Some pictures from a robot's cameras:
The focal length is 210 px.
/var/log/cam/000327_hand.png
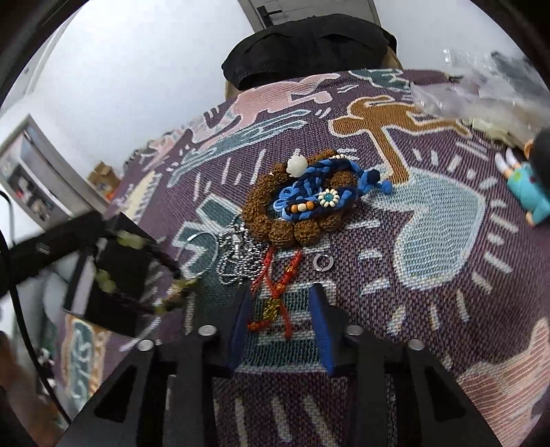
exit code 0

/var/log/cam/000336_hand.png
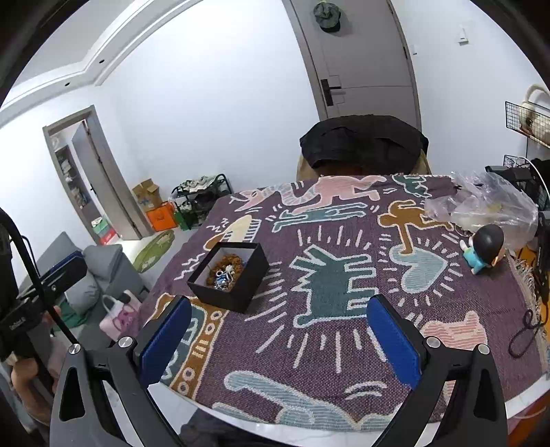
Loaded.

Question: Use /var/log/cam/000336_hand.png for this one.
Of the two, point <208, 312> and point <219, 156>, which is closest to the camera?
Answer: Between point <208, 312> and point <219, 156>, the one closer to the camera is point <208, 312>.

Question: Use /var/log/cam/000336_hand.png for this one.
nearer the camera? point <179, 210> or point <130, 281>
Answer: Weighing point <179, 210> against point <130, 281> for camera distance, the nearer is point <130, 281>.

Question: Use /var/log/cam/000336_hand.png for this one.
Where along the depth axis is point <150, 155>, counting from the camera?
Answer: The z-distance from the camera to point <150, 155> is 2028 millimeters.

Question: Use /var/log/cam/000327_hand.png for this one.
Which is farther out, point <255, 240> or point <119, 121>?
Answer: Comparing point <119, 121> and point <255, 240>, the more distant object is point <119, 121>.

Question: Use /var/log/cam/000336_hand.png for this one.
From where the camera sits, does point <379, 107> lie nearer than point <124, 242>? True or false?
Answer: True

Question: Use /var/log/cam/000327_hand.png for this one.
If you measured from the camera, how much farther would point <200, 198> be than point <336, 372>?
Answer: From the camera, point <200, 198> is more distant than point <336, 372> by 169 millimeters.

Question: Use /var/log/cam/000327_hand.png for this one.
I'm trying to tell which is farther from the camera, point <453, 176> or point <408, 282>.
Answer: Checking point <453, 176> against point <408, 282>, the farther from the camera turns out to be point <453, 176>.

